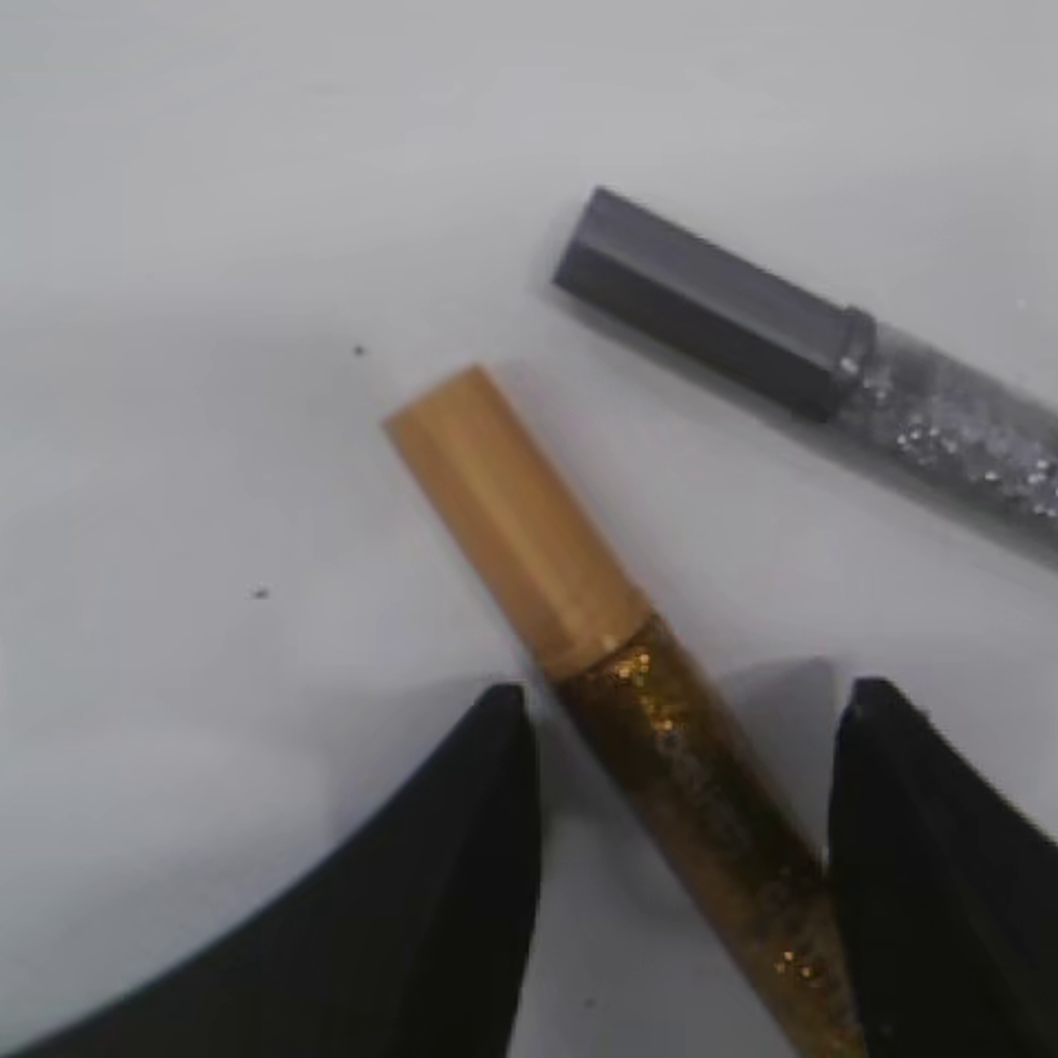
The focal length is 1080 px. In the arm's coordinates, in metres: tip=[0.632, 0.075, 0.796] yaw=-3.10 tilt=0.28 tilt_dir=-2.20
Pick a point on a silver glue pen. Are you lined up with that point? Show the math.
Silver glue pen: at (1017, 474)
Spot straight below the gripper: (679, 714)
Offset right in the picture ~ 0.036 m
Offset up in the picture ~ 0.028 m
Picture right, in the arm's axes = (cos(yaw), sin(yaw)) = (cos(-3.10), sin(-3.10)) = (-0.999, -0.042)
Picture up, in the arm's axes = (-sin(yaw), cos(yaw)) = (0.042, -0.999)
Move = offset right * picture right + offset up * picture up = 0.036 * (-0.999, -0.042) + 0.028 * (0.042, -0.999) = (-0.035, -0.029) m
Goal = tip + move = (0.632, 0.075) + (-0.035, -0.029) = (0.597, 0.046) m
Distance to move = sqrt((-0.035)**2 + (-0.029)**2) = 0.045 m
Lined up (within 0.02 m)? 0.045 >= 0.02, so no
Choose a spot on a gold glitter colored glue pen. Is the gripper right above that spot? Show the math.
Gold glitter colored glue pen: at (618, 684)
Spot straight below the gripper: (679, 714)
Offset right in the picture ~ -0.008 m
Offset up in the picture ~ 0.008 m
Picture right, in the arm's axes = (cos(yaw), sin(yaw)) = (cos(-3.10), sin(-3.10)) = (-0.999, -0.042)
Picture up, in the arm's axes = (-sin(yaw), cos(yaw)) = (0.042, -0.999)
Move = offset right * picture right + offset up * picture up = -0.008 * (-0.999, -0.042) + 0.008 * (0.042, -0.999) = (0.008, -0.008) m
Goal = tip + move = (0.632, 0.075) + (0.008, -0.008) = (0.640, 0.067) m
Distance to move = sqrt(0.008**2 + (-0.008)**2) = 0.011 m
Lined up (within 0.02 m)? 0.011 < 0.02, so yes
